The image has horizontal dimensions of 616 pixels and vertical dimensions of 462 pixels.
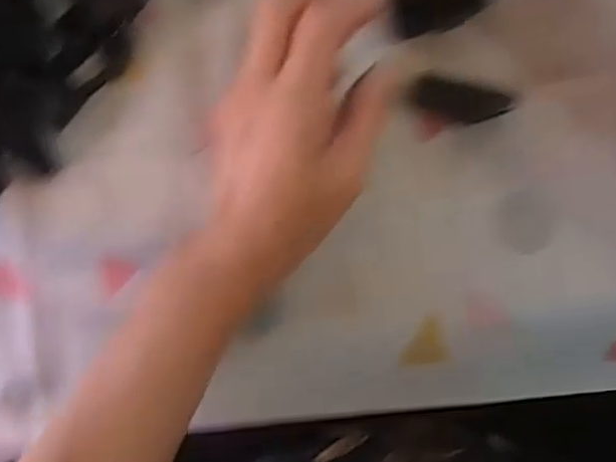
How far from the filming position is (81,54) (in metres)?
0.37

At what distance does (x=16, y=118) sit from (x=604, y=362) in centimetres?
34.0

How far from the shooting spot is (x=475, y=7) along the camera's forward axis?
34.9 cm

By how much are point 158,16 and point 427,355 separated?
234 millimetres

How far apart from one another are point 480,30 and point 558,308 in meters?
0.15

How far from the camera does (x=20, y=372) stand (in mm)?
366

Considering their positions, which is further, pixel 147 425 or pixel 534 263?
pixel 534 263

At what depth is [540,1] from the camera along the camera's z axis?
1.152 ft

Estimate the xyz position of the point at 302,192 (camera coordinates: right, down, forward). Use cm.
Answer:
(-0.3, -1.8, 30.7)

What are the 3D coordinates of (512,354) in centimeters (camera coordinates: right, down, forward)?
(10.6, 6.4, 35.8)

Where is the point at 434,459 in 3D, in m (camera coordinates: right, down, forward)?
(0.071, 0.129, 0.381)

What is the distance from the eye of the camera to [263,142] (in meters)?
0.30

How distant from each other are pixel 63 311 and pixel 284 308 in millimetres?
124

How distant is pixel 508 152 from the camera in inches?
13.80

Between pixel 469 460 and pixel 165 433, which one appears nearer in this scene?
pixel 165 433

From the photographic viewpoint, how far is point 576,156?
34.8 cm

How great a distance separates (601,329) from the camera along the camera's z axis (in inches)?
13.96

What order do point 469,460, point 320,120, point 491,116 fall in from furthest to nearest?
point 469,460
point 491,116
point 320,120

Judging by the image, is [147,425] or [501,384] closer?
[147,425]

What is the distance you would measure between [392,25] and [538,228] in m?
0.13

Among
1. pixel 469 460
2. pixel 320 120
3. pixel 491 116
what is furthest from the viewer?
pixel 469 460

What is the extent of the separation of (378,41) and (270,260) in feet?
0.41

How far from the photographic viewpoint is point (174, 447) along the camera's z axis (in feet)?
1.07
